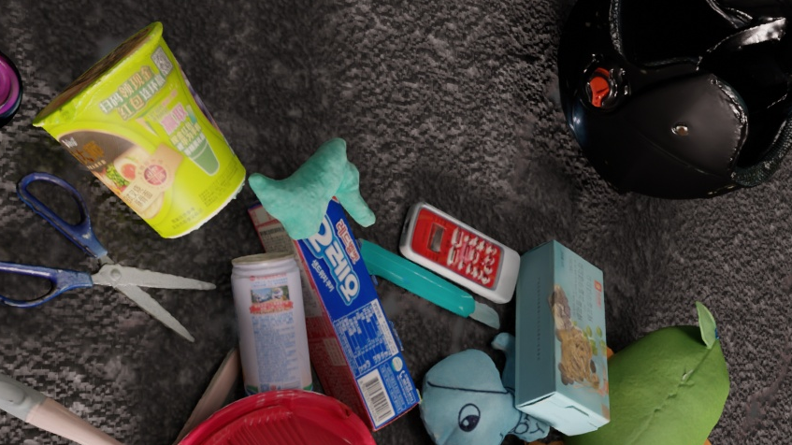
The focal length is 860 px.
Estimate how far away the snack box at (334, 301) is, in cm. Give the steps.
Opposite edges: (251, 207), (413, 407)
Physical size parallel to the image plane ≈ 21.1 cm
Size in the image = √((413 − 251)² + (407 − 207)²) = 257 px
Depth = focal length × physical size / size in the image = 860 × 21.1 / 257 = 70.6 cm
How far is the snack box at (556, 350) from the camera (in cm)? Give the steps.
Opposite edges: (554, 241), (563, 434)
Physical size parallel to the image plane ≈ 18.3 cm
Size in the image = √((563 − 554)² + (434 − 241)²) = 193 px
Depth = focal length × physical size / size in the image = 860 × 18.3 / 193 = 81.5 cm
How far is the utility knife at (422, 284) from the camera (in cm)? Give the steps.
Opposite edges: (360, 252), (500, 324)
Physical size parallel to the image plane ≈ 14.4 cm
Size in the image = √((500 − 360)² + (324 − 252)²) = 157 px
Depth = focal length × physical size / size in the image = 860 × 14.4 / 157 = 78.9 cm
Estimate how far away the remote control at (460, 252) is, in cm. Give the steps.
Opposite edges: (404, 224), (516, 281)
Physical size parallel to the image plane ≈ 11.8 cm
Size in the image = √((516 − 404)² + (281 − 224)²) = 126 px
Depth = focal length × physical size / size in the image = 860 × 11.8 / 126 = 80.5 cm
